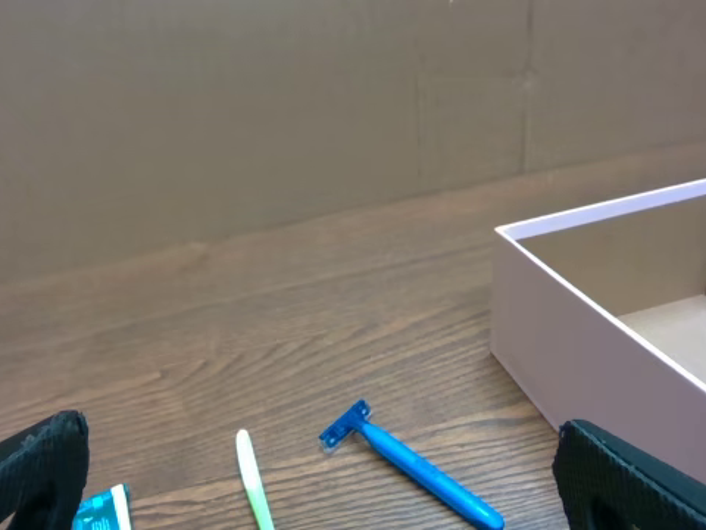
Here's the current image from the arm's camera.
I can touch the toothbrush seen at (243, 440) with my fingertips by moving 5.2 centimetres to the left, 16.3 centimetres down and 15.5 centimetres forward.
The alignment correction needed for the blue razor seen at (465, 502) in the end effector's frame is 7.3 centimetres to the right and 14.6 centimetres down.
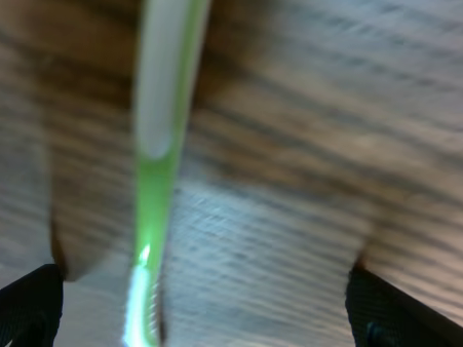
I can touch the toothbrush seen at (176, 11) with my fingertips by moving 0.5 centimetres to the left, 7.0 centimetres up and 0.2 centimetres back.
